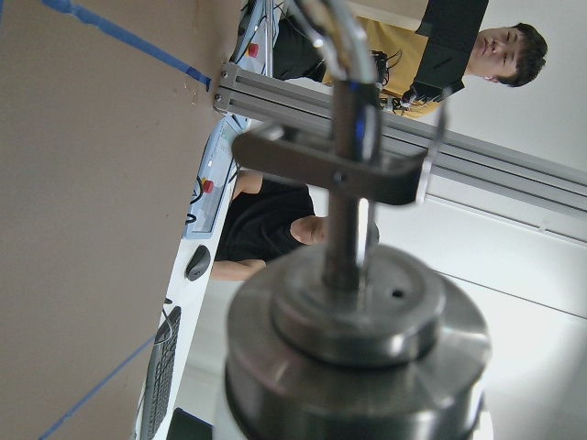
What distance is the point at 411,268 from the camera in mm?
165

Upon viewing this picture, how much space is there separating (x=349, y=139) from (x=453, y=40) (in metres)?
1.161

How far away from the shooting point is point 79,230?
0.375 metres

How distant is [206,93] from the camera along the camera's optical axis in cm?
56.4

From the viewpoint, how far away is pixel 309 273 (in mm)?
161

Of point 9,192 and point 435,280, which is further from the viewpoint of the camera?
point 9,192

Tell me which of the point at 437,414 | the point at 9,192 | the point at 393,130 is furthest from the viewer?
the point at 393,130

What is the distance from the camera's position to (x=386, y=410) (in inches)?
4.90

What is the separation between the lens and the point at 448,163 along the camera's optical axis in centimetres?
56.9

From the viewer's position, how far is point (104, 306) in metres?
0.471

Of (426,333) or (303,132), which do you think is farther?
(303,132)

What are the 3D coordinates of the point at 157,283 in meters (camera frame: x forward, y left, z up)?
(0.616, 0.199, -0.095)

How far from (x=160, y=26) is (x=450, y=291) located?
369 millimetres

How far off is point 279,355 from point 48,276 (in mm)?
289

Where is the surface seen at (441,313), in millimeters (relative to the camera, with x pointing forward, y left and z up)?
(146, -51, -33)

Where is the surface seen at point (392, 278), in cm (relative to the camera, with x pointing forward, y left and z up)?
(15.9, -3.7, -2.2)

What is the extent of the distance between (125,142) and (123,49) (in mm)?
88

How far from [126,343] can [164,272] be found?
0.112 metres

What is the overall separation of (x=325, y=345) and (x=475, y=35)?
121.8 cm

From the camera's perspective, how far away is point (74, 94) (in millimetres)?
313

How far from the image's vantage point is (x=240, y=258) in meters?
1.714

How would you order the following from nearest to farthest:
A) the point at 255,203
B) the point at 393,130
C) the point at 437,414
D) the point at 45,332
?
the point at 437,414
the point at 45,332
the point at 393,130
the point at 255,203

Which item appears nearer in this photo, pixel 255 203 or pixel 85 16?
pixel 85 16
